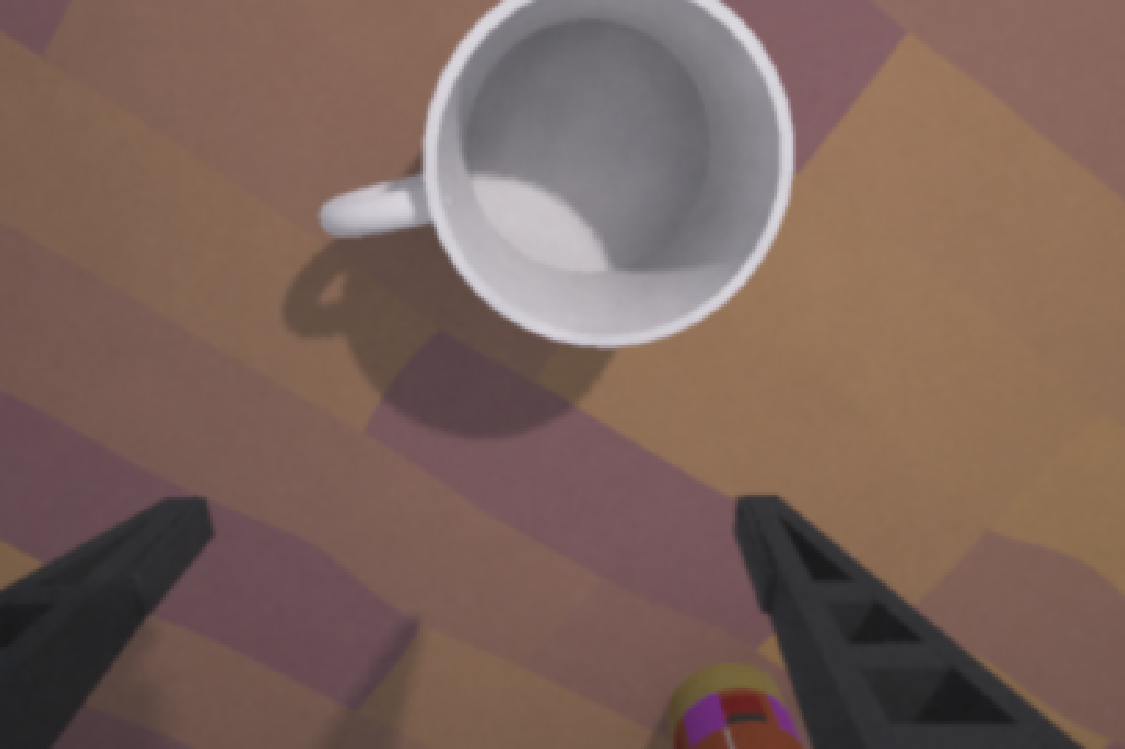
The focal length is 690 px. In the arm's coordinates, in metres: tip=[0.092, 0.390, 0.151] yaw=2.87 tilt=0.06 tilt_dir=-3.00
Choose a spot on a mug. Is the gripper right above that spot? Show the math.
Mug: pixel (598, 158)
Where the gripper would land: (510, 276)
Offset right in the image: about 0.032 m
Offset up in the image: about 0.042 m
Image right, in the arm's axes = (cos(yaw), sin(yaw)) = (cos(2.87), sin(2.87)) = (-0.963, 0.268)
Image up, in the arm's axes = (-sin(yaw), cos(yaw)) = (-0.268, -0.963)
Move = offset right * image right + offset up * image up = 0.032 * (-0.963, 0.268) + 0.042 * (-0.268, -0.963) = (-0.042, -0.032) m
Goal = tip + move = (0.092, 0.390) + (-0.042, -0.032) = (0.050, 0.358) m
Length of the move = sqrt((-0.042)^2 + (-0.032)^2) = 0.053 m
Lined up (within 0.02 m)? 0.053 >= 0.02, so no
